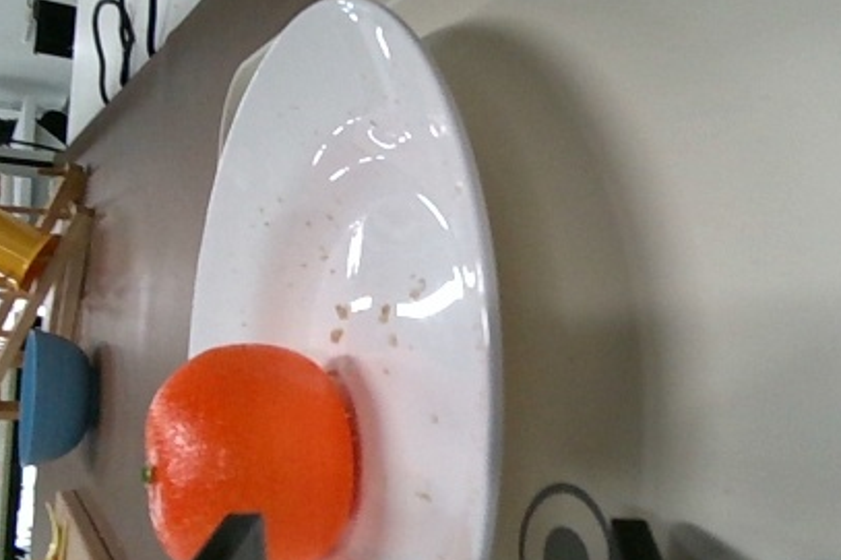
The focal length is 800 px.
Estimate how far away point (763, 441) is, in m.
0.141
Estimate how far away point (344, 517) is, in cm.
25.4
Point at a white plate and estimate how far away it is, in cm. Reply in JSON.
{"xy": [348, 246], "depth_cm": 27.9}
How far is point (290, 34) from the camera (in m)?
0.250
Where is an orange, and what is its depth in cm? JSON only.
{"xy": [251, 432], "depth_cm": 23.8}
